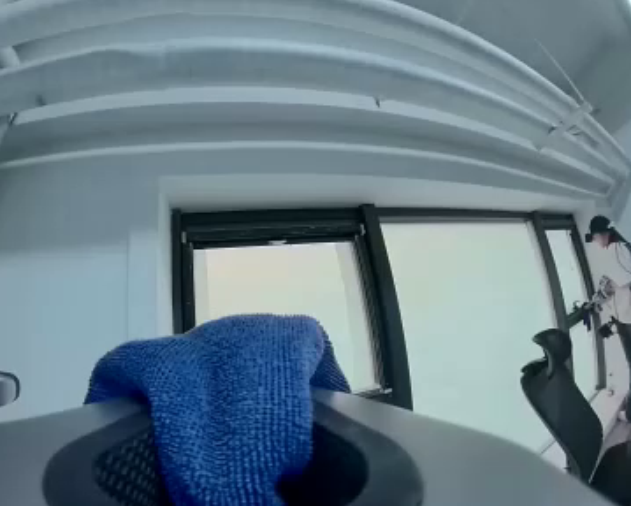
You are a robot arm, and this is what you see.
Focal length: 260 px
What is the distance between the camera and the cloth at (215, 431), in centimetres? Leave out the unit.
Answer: 6.4
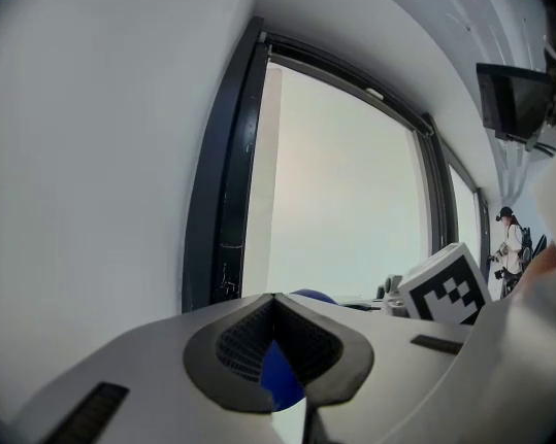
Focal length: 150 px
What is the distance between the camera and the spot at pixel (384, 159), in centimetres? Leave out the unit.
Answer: 48.3
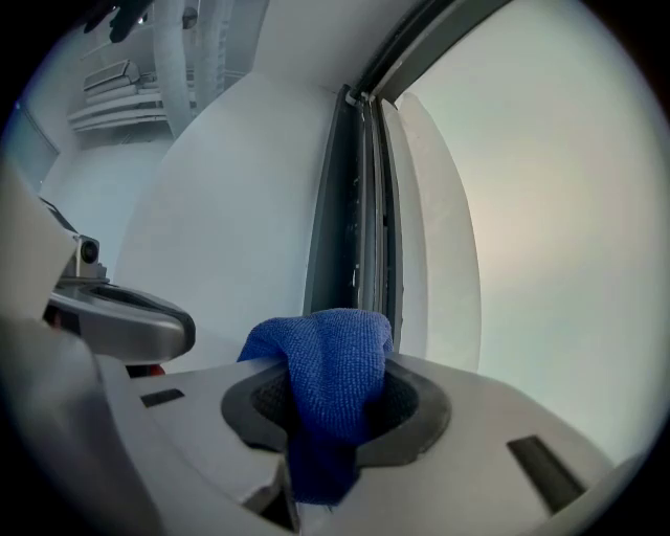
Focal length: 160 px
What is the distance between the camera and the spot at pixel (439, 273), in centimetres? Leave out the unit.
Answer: 15.3
